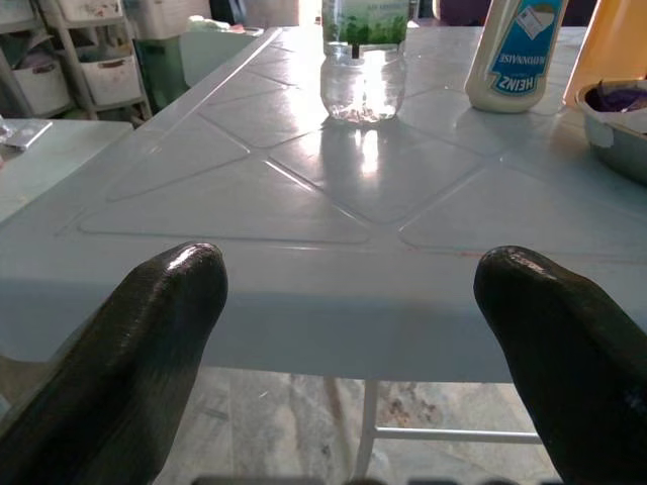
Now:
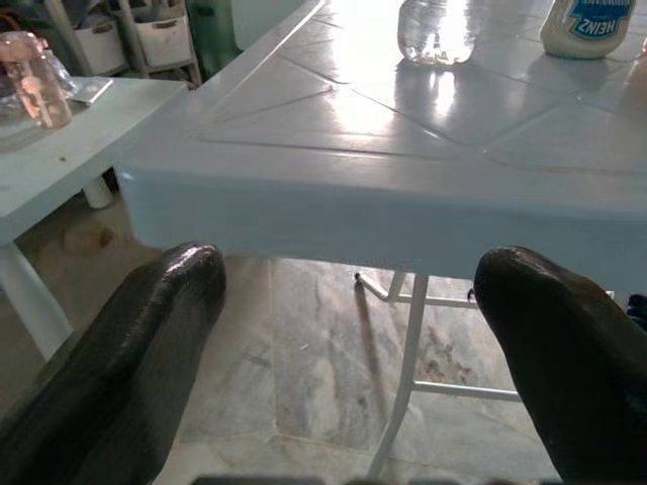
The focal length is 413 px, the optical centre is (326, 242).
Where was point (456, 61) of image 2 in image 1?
[382, 118]
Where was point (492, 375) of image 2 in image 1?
[458, 411]
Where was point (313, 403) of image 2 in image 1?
[274, 457]
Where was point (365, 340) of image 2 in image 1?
[327, 382]
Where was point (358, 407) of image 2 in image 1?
[321, 458]
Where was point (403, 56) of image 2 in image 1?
[328, 113]
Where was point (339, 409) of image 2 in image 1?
[301, 461]
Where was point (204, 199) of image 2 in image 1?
[71, 310]
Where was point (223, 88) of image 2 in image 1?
[127, 157]
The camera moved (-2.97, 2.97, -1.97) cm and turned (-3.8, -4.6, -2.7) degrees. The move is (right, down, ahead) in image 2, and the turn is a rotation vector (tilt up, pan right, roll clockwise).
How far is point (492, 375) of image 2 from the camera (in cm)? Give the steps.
In image 1: (458, 411)
Lens distortion: small
With the camera's turn undone = (458, 411) rotated by (3.8, 4.6, 2.7) degrees = (484, 391)
Parallax in y = 391 - 375 = 16 px
Pixels from centre = 391 - 242 = 149 px
Depth = (focal length · move down - pixels from centre · move ahead) / parallax = (413 · 2.97 - 149 · (-1.97)) / 16 = (1226.61 - (-293.53)) / 16 = 1520.14 / 16 = 95.0 cm
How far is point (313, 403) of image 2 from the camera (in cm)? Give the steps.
In image 1: (274, 457)
Lens distortion: small
With the camera's turn undone = (274, 457) rotated by (3.8, 4.6, 2.7) degrees = (299, 420)
Parallax in y = 420 - 403 = 17 px
Pixels from centre = 420 - 242 = 178 px
Depth = (focal length · move down - pixels from centre · move ahead) / parallax = (413 · 2.97 - 178 · (-1.97)) / 17 = (1226.61 - (-350.66)) / 17 = 1577.27 / 17 = 92.8 cm
